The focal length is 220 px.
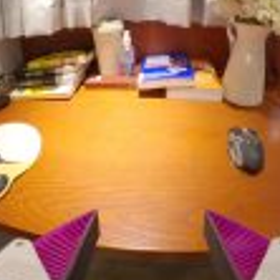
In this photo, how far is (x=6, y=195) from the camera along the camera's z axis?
0.331m

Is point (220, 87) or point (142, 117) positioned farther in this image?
point (220, 87)

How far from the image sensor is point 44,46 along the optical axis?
2.312ft

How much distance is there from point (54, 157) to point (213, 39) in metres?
0.600

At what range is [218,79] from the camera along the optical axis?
22.59 inches

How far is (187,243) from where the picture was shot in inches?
10.64

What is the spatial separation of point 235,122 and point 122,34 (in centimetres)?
38.6

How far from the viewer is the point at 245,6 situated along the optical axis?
350mm

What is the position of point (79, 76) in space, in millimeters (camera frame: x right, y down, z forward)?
(-179, -183, 614)

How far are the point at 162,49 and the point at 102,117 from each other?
13.63 inches

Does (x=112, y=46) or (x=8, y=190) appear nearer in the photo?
(x=8, y=190)

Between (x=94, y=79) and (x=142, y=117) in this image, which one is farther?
(x=94, y=79)

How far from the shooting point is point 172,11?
48.5cm

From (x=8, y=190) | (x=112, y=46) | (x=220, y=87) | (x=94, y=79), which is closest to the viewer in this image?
(x=8, y=190)

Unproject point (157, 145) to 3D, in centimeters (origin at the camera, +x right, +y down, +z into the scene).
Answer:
(3.4, 1.0, 42.8)

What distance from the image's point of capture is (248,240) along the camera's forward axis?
0.339 ft

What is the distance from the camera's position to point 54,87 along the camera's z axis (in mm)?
591

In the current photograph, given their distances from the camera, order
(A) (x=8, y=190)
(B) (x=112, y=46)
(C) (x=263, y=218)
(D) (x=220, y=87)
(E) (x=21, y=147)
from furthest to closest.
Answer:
(B) (x=112, y=46), (D) (x=220, y=87), (E) (x=21, y=147), (A) (x=8, y=190), (C) (x=263, y=218)

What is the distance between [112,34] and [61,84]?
202 mm

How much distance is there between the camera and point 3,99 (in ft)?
1.824

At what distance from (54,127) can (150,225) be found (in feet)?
1.053

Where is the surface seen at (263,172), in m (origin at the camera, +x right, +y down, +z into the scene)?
(0.226, 0.063, 0.357)

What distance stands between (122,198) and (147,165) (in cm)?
8.2
